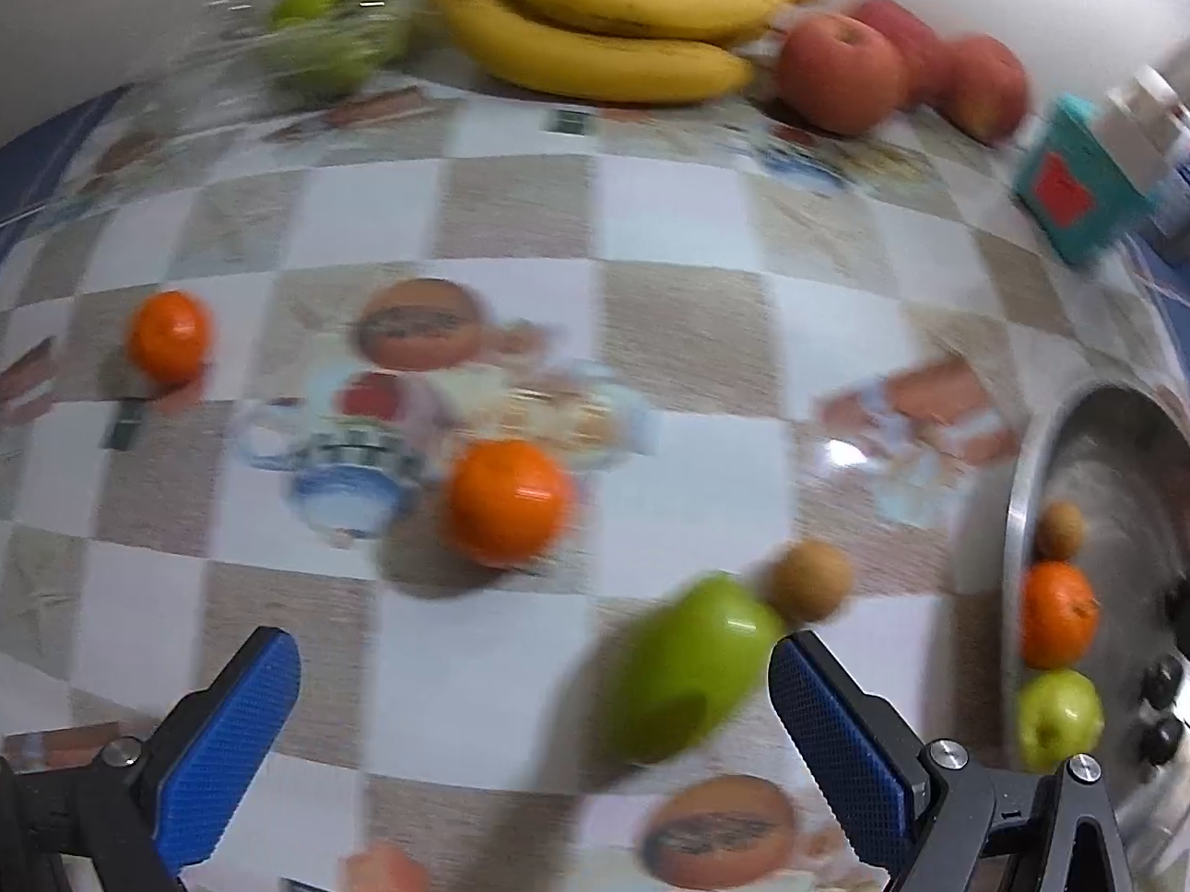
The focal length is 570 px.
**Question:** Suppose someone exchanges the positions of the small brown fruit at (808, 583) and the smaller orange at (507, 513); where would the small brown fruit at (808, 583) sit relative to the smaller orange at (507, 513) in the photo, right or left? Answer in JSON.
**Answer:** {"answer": "left"}

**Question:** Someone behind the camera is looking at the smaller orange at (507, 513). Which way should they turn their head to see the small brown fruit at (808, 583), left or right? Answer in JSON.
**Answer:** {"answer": "right"}

